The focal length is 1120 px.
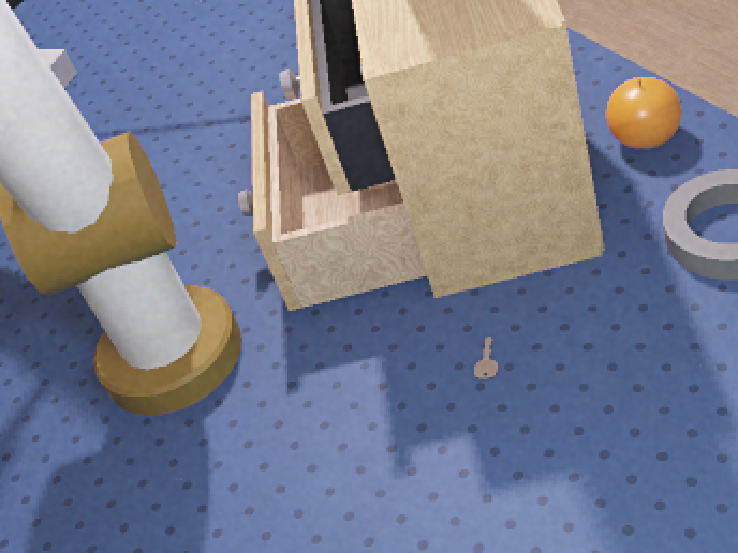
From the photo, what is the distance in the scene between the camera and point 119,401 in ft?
3.35

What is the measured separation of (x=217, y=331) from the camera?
1025 mm

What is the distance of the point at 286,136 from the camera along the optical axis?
116.3 centimetres

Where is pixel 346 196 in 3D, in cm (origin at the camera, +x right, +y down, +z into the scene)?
(-2.3, -8.3, 114.5)

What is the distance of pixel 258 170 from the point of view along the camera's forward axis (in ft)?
3.42

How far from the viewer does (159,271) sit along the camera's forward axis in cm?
96.4

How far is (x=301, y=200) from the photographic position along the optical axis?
1154 mm

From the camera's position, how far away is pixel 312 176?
46.55 inches

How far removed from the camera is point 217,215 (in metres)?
1.20

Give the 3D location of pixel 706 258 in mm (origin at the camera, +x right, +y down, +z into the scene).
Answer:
(286, -16, 945)

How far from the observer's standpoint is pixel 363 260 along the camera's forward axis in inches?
40.04

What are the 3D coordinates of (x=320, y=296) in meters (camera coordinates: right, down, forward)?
(-0.045, 0.019, 1.044)
